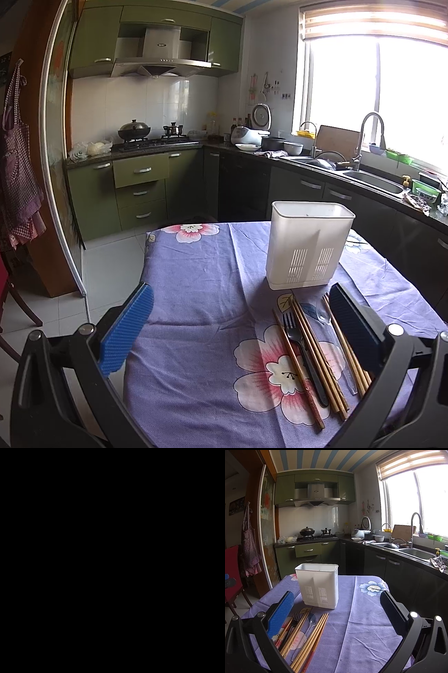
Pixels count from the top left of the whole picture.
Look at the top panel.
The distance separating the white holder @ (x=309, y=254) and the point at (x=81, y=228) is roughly 189.7 centimeters.
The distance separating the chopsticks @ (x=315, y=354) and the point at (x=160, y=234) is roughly 48.0 centimeters.
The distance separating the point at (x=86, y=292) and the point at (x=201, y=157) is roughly 154.9 centimeters.
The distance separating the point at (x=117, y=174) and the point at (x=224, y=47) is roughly 172.8 centimeters.
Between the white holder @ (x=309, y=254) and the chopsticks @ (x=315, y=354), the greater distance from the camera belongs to the white holder.
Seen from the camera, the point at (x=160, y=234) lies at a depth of 57.4 centimeters.
